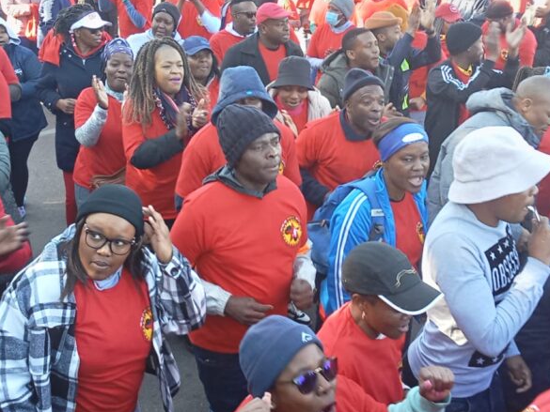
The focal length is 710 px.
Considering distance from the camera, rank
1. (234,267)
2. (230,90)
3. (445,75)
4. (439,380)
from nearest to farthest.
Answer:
(439,380)
(234,267)
(230,90)
(445,75)

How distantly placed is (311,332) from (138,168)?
91.7 inches

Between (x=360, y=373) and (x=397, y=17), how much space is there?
15.0ft

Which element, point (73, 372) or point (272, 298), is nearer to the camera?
point (73, 372)

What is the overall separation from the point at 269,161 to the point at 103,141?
2007 millimetres

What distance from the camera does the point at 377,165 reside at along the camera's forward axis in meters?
3.49

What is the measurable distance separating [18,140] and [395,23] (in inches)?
130

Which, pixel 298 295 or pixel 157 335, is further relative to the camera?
pixel 298 295

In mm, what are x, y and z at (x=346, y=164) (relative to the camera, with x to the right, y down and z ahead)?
(419, -245, 4155)

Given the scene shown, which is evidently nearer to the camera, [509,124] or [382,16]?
[509,124]

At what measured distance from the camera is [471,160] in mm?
2657

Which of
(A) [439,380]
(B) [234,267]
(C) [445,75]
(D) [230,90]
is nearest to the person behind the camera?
(A) [439,380]

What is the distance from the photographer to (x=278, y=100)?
15.6ft

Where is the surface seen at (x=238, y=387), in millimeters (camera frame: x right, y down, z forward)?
(-171, 836, 3321)

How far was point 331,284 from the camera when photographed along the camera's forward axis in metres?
3.21

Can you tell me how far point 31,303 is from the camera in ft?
7.83

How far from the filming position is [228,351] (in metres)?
3.27

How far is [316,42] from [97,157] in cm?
334

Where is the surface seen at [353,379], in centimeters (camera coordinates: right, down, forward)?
(27, 60, 252)

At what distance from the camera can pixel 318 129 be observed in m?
4.25

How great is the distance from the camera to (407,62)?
6208mm

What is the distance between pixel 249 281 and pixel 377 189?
0.74 meters

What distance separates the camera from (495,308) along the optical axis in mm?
2633
